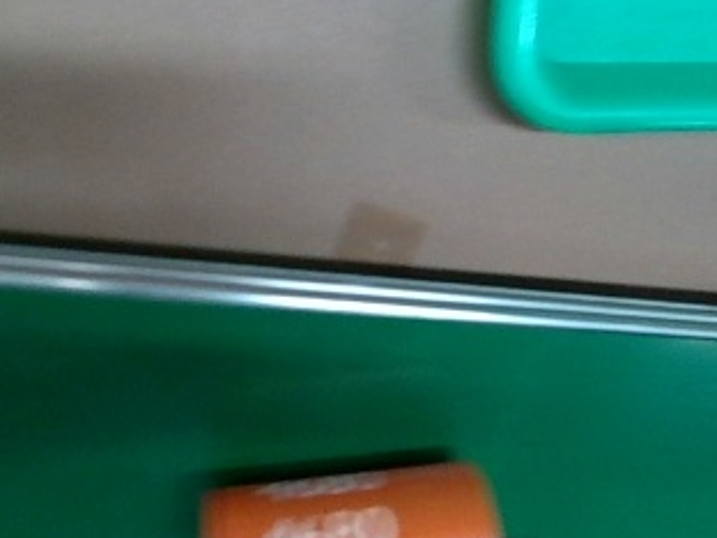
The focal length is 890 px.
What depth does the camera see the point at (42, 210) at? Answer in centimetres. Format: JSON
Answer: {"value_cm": 30.0}
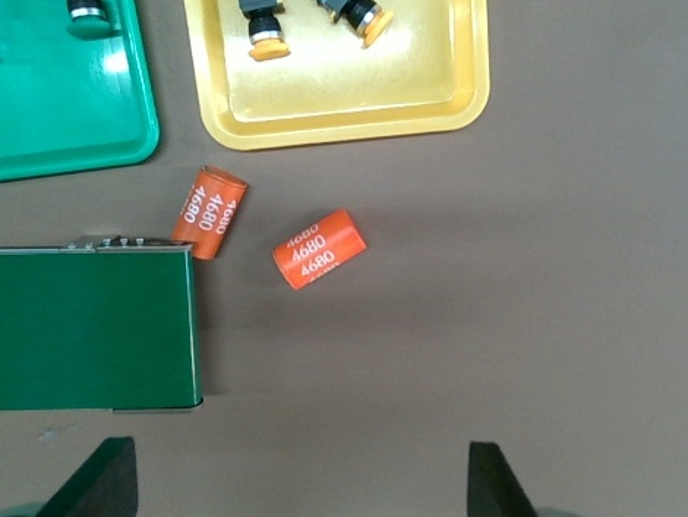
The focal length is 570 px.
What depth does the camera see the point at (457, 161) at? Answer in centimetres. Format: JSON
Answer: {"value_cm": 55.4}
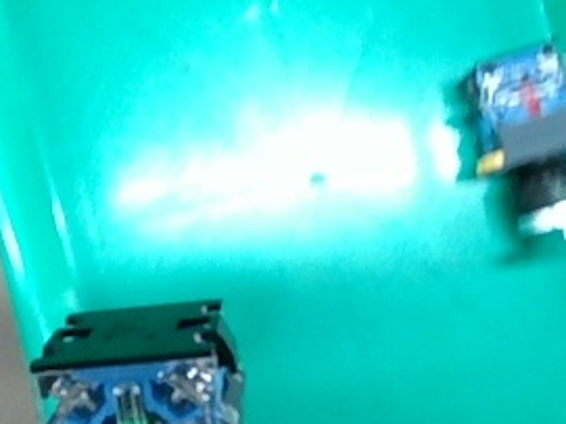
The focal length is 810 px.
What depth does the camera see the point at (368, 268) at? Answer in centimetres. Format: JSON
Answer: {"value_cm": 32.9}
